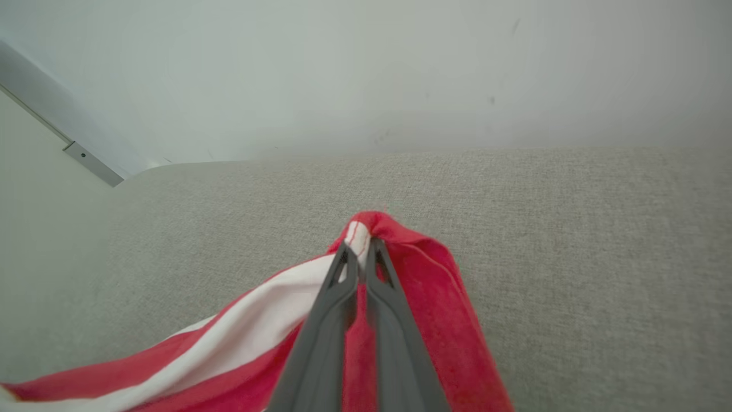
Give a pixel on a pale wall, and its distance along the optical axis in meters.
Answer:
[366, 75], 0.419 meters

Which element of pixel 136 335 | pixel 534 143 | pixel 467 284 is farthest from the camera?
pixel 534 143

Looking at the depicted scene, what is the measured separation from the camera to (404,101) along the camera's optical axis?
428 mm

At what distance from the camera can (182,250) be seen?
24.4 cm

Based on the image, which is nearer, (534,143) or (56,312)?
(56,312)

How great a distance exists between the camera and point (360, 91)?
444mm

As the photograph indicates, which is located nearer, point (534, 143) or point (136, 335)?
point (136, 335)

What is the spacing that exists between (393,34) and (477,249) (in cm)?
31.8

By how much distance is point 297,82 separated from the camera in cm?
46.5

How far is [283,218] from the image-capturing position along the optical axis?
22.9 centimetres

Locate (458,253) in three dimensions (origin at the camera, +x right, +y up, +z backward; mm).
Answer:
(52, -26, -155)

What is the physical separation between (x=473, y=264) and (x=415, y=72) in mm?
320

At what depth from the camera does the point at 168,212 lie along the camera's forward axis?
31.2cm

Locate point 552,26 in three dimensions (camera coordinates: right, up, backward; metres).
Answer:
(0.196, 0.187, -0.283)

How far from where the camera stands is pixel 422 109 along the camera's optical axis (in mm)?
425

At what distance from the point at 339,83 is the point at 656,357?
455 millimetres

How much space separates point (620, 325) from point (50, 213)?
1230 millimetres

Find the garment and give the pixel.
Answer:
(434,320)

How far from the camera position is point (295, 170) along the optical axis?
28.3cm
